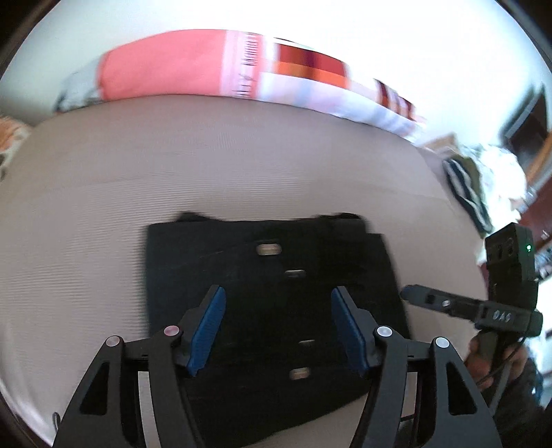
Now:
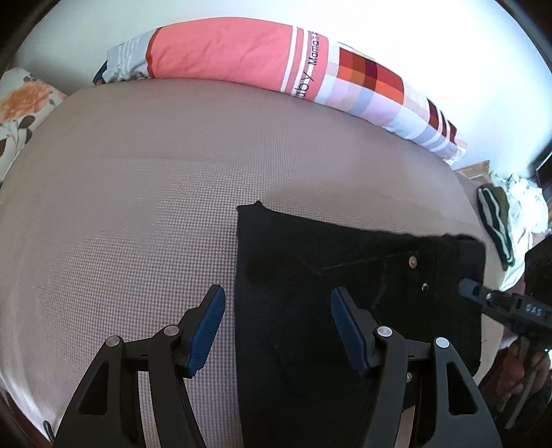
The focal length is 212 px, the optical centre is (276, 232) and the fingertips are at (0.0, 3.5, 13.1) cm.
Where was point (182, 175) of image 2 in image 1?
[140, 192]
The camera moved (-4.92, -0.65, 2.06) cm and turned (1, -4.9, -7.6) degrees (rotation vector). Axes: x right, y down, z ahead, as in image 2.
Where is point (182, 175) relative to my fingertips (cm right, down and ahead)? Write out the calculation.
In image 1: (140, 192)
Lens distortion: too large to triangulate
Estimated depth ≈ 21.7 cm
Right of the camera ≈ -10.7 cm
Down from the camera ≈ -6.5 cm
Offset = (right, down, depth) - fingertips = (-10.7, -6.5, 21.7) - (0.0, 3.5, 13.1) = (-10.7, -10.0, 8.6) cm
Would closing now pinch that exact spot? no
